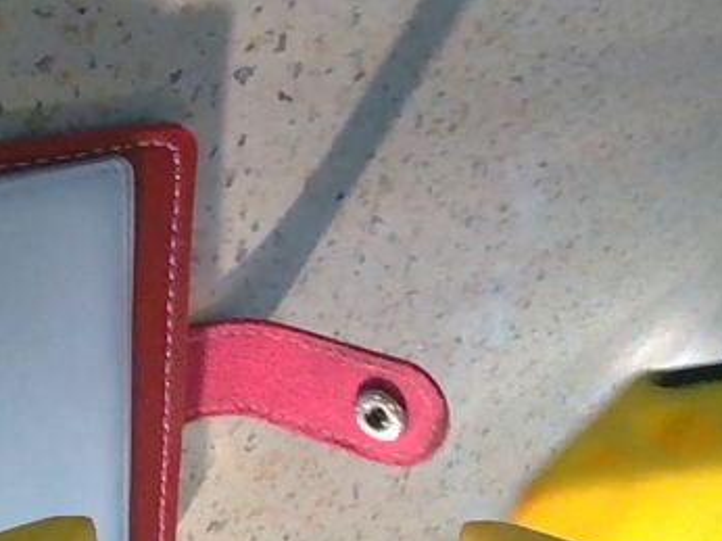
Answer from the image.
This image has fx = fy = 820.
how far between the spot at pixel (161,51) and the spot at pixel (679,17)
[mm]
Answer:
About 217 millimeters
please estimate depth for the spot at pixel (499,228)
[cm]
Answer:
About 23.8 centimeters
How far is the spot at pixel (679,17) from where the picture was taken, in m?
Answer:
About 0.284 meters
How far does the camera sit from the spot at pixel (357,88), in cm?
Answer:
About 16.4 centimeters
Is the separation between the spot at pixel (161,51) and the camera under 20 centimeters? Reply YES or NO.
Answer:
YES
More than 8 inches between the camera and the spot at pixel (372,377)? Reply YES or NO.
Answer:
NO
